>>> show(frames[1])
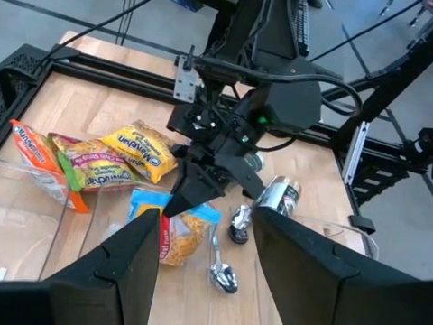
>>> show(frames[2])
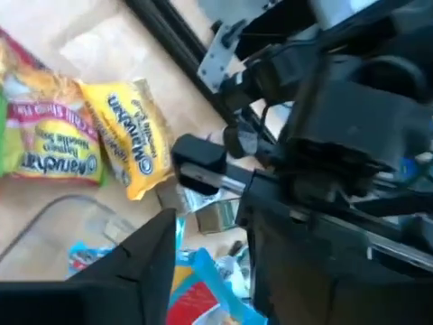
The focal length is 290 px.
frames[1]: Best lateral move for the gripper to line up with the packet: left.
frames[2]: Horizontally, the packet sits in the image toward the left.
